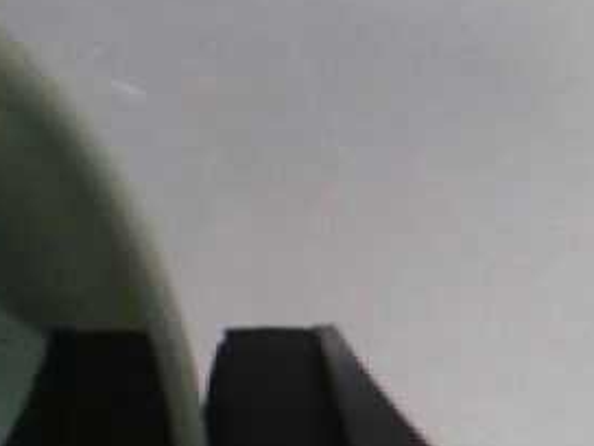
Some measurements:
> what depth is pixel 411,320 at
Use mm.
It's about 233 mm away.
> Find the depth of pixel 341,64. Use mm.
230 mm.
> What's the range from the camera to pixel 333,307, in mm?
Approximately 232 mm.
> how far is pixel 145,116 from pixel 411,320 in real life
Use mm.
About 71 mm apart.
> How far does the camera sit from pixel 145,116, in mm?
It's roughly 229 mm from the lens.
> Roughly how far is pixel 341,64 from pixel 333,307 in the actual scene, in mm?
51 mm
